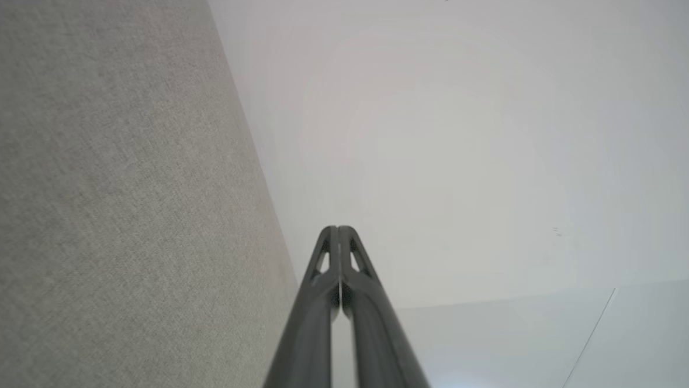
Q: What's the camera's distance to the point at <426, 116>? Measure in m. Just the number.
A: 0.524
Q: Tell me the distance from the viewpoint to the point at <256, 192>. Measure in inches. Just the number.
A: 14.6
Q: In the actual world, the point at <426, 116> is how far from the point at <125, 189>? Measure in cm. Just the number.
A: 47.3
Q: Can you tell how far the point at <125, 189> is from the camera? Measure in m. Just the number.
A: 0.174
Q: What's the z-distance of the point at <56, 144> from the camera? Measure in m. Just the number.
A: 0.135
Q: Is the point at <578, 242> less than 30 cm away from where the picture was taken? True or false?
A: false
